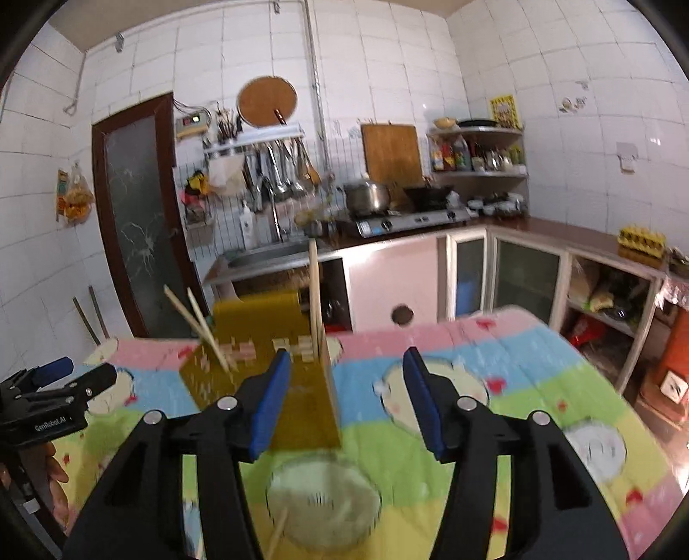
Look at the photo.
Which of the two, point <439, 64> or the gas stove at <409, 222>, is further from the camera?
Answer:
That would be point <439, 64>.
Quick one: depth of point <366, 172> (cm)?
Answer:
The depth is 164.7 centimetres.
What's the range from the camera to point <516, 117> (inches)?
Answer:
I'd estimate 54.1 inches.
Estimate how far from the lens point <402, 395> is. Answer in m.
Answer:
Around 0.319 metres.
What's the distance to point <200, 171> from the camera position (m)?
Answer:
Depth: 1.219 metres.
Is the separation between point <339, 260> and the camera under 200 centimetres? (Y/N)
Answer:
Y
